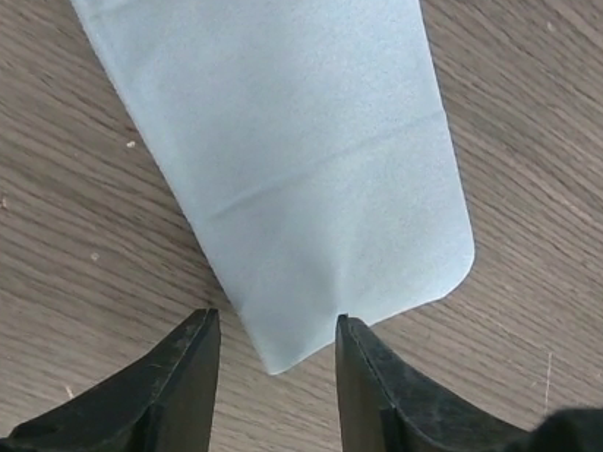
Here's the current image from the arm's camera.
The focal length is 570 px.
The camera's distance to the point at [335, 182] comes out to 15 cm.
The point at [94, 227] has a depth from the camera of 14 cm.
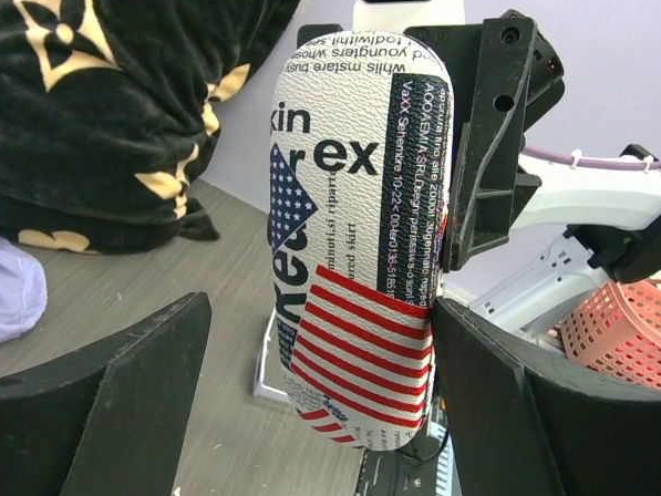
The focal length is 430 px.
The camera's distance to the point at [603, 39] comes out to 61 cm.
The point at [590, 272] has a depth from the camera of 48 cm.
